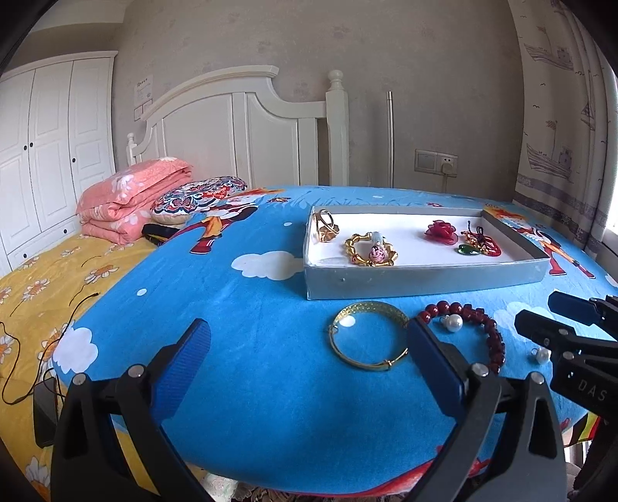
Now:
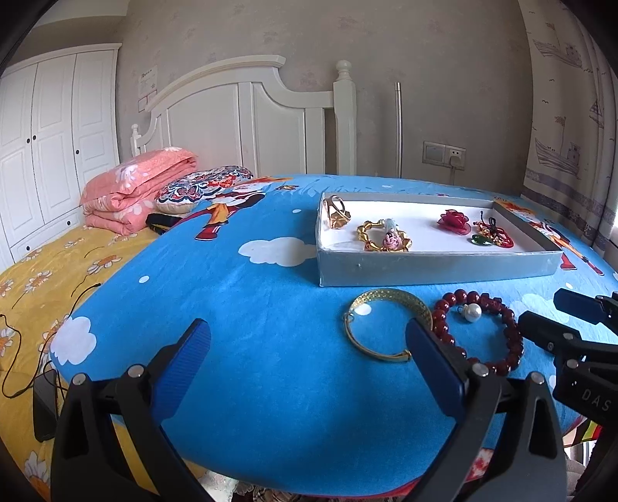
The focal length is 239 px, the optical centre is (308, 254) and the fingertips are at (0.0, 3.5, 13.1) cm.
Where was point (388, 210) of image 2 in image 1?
[376, 222]
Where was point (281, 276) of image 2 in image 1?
[271, 289]
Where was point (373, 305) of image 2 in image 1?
[357, 317]
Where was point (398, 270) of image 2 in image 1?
[382, 283]
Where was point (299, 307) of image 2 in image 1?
[287, 320]
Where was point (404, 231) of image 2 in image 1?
[391, 243]
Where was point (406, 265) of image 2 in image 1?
[390, 278]
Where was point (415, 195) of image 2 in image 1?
[404, 206]
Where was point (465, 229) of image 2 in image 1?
[452, 239]
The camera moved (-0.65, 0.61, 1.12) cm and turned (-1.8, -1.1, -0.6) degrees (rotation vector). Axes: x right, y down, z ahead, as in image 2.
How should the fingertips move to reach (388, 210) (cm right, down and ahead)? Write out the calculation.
Same point in image 1: (376, 222)
Lens distortion: small
With the camera's turn undone = (376, 222) rotated by (1.8, 1.1, 0.6) degrees = (382, 215)
Shift in x = 382 - 388 = -6 px, too small to triangulate
Depth by eye: about 31.4 cm
Right of the camera: about 11.2 cm
Down from the camera: about -6.0 cm
From the fingertips = (right, down, depth) - fingertips = (11.2, -6.0, 31.4) - (0.0, 3.5, 13.1) = (11.2, -9.5, 18.3) cm
Between the fingers? no
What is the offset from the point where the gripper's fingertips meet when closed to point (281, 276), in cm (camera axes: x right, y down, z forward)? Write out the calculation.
Same point in image 1: (271, 289)
Lens distortion: small
With the camera's turn undone = (271, 289) rotated by (1.8, 1.1, 0.6) degrees = (276, 281)
Shift in x = 276 - 281 = -5 px, too small to triangulate
Depth by eye: about 20.9 cm
Right of the camera = (x - centre x) * depth / focal length = (281 - 308) * 20.9 / 239 = -2.4 cm
Down from the camera = (y - centre y) * depth / focal length = (276 - 254) * 20.9 / 239 = 1.9 cm
From the fingertips = (right, down, depth) - fingertips = (-2.4, 1.9, 20.9) - (0.0, 3.5, 13.1) = (-2.4, -1.6, 7.8) cm
Between the fingers? no
